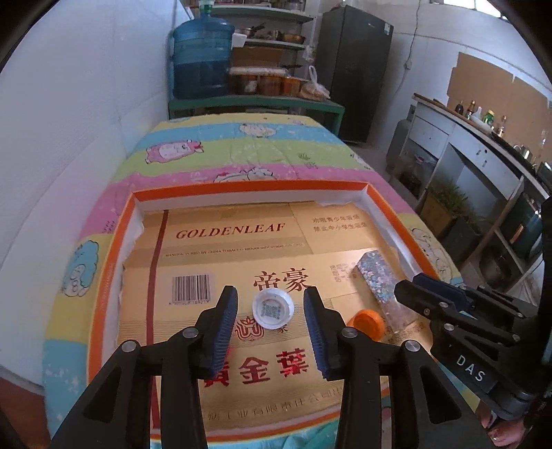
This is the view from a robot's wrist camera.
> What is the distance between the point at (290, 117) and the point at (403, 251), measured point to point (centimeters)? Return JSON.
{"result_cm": 56.4}
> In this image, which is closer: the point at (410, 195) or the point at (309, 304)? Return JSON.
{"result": "point at (309, 304)"}
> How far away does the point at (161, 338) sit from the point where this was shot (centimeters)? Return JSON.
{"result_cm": 13.1}
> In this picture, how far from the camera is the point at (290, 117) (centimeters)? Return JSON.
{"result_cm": 60.3}
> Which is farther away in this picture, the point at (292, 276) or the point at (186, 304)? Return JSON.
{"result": "point at (292, 276)"}
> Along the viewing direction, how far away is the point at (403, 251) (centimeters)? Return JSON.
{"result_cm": 21.4}
